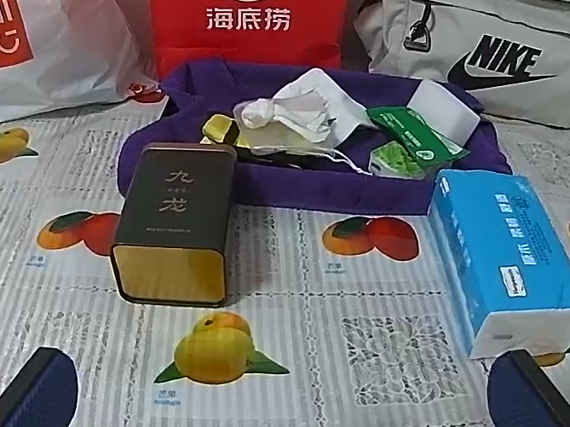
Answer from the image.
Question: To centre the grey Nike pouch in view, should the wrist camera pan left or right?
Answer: Right

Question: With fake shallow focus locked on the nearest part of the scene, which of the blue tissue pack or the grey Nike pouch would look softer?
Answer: The grey Nike pouch

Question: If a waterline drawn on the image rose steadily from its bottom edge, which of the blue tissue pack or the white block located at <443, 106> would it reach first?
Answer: The blue tissue pack

